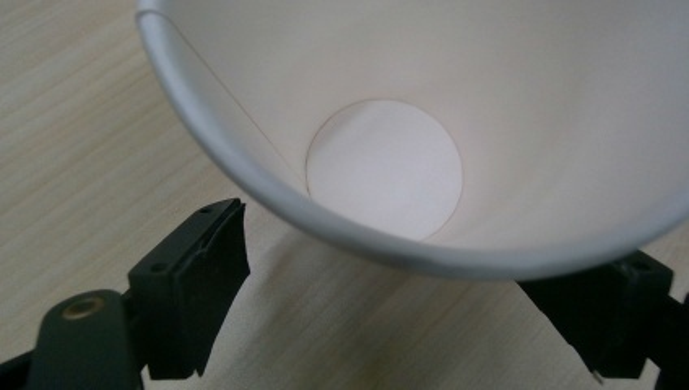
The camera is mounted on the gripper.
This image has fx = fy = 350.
[request] Quick one: depth of the point at (x=49, y=238)? In cm, please. Tell me briefly.
[reply] 12.9 centimetres.
[request] distance the point at (x=483, y=296) and the point at (x=403, y=345)
In cm, please. Tell me briefly.
[reply] Approximately 3.4 centimetres.
[request] What distance separates the point at (x=483, y=296) from the camera? In cm, please. Tell me briefly.
[reply] It's roughly 12.8 centimetres from the lens.
[request] Checking: how far is the point at (x=550, y=293) from the point at (x=415, y=294)? In cm, please. Tell me briefly.
[reply] The distance is about 5.2 centimetres.
[request] Does the point at (x=550, y=293) lie beyond 20 centimetres of the camera? Write 1 for yes and 0 for no.
[reply] 0
[request] Tell me how far into the scene the point at (x=413, y=233) sits, measured from the camera. In cm, please. Tell me briefly.
[reply] I'd estimate 12.7 centimetres.
